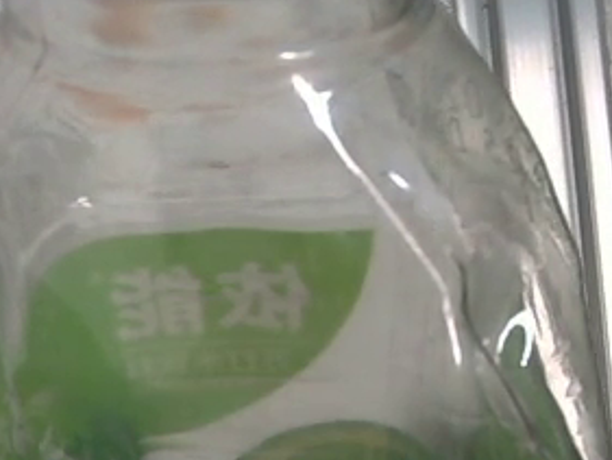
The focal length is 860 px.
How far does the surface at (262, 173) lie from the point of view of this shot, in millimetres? 341 millimetres
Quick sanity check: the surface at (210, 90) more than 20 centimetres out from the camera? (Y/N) Y
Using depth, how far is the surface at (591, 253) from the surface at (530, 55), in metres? 0.084 metres
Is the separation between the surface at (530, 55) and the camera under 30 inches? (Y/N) Y
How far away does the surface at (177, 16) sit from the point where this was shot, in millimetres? 346 millimetres
